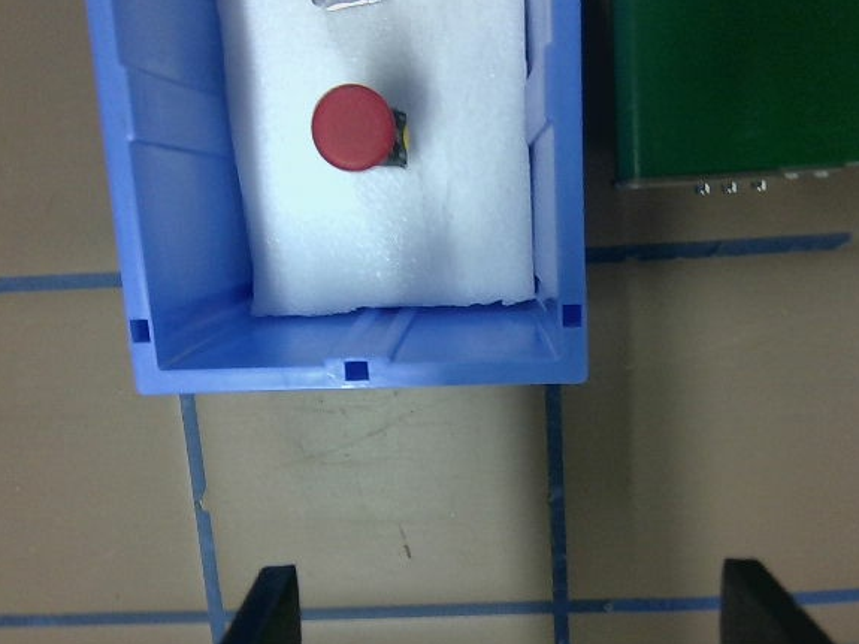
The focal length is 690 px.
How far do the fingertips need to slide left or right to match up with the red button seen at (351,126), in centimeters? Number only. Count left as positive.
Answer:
5.8
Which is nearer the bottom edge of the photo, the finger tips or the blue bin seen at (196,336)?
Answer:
the finger tips
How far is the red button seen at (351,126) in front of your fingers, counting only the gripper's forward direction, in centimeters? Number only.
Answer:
16.8
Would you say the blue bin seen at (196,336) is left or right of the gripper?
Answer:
left
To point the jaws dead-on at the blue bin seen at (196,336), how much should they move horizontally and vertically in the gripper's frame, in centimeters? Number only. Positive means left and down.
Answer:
(14.1, -3.3)
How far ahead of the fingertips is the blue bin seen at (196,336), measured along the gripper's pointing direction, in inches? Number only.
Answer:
7.5
